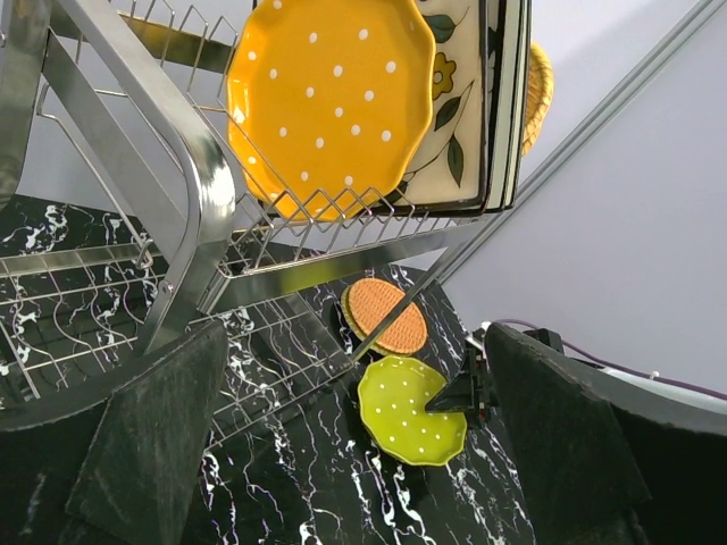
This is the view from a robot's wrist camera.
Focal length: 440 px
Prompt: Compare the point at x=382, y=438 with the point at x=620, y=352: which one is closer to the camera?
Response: The point at x=382, y=438.

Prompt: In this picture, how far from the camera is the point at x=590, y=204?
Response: 91.2 centimetres.

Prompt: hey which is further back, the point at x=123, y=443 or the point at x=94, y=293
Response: The point at x=94, y=293.

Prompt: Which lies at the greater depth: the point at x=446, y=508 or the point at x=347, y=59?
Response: The point at x=446, y=508.

